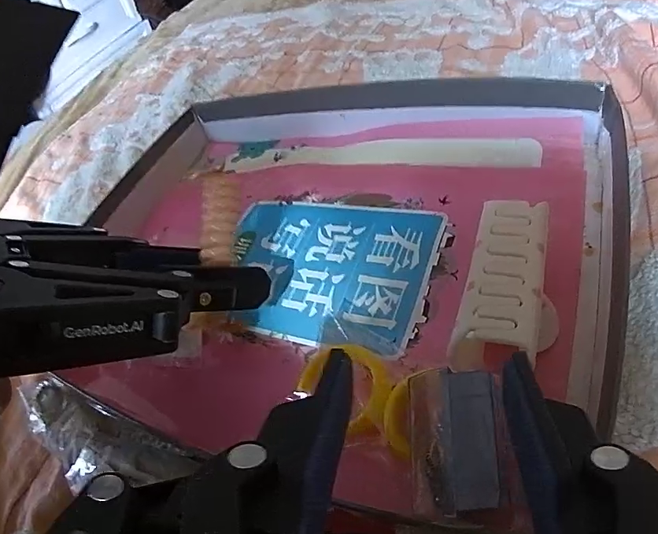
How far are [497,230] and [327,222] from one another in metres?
0.108

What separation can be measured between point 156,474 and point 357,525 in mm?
82

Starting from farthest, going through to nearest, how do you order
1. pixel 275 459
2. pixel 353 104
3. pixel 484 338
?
pixel 353 104, pixel 484 338, pixel 275 459

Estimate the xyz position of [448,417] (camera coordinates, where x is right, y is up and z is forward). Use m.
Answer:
(0.032, -0.042, 0.127)

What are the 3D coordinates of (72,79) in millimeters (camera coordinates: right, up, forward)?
(-868, 581, 1337)

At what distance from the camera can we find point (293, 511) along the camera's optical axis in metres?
0.070

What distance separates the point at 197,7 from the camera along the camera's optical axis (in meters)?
0.840

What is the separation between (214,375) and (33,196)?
15.95 inches

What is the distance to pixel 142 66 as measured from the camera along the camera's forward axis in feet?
2.110

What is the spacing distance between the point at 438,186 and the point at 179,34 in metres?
0.651

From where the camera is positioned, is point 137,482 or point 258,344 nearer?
point 137,482

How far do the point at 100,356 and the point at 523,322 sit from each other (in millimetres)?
126

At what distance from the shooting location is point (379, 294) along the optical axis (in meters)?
0.218

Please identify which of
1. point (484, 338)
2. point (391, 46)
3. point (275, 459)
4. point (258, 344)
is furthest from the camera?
point (391, 46)

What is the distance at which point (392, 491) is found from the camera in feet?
0.501

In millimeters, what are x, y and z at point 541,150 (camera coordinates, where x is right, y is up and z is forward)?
(117, 65, 244)

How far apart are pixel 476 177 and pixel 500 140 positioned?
0.108ft

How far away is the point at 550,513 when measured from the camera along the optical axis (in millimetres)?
66

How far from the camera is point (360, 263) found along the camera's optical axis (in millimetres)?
231

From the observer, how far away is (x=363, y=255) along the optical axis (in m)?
0.234

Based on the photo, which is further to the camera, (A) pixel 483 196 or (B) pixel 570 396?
(A) pixel 483 196

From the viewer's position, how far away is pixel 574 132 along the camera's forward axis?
0.236m

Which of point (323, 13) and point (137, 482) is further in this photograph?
point (323, 13)
